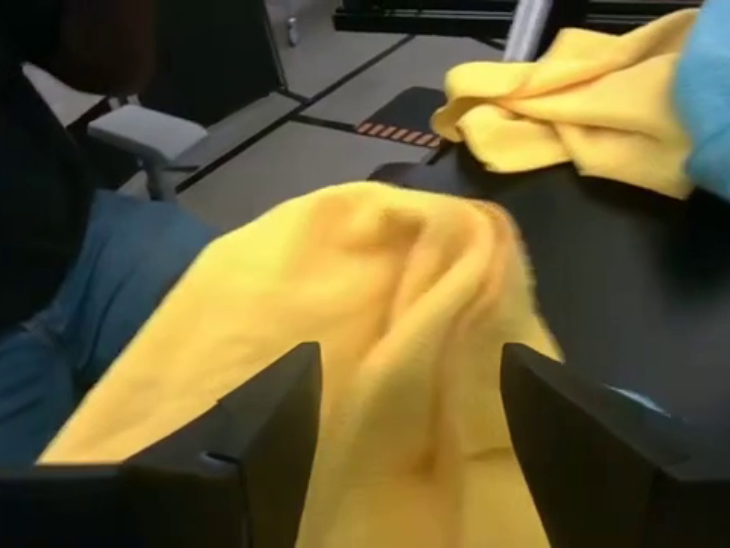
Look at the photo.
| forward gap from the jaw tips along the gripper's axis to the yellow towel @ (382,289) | 1.2 inches. |
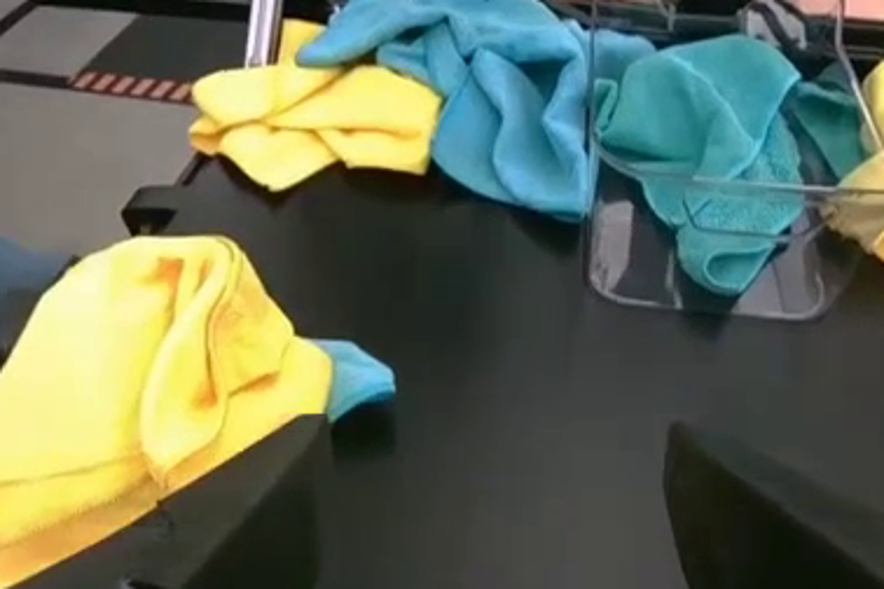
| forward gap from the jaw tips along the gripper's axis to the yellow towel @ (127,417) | 7.2 inches. |
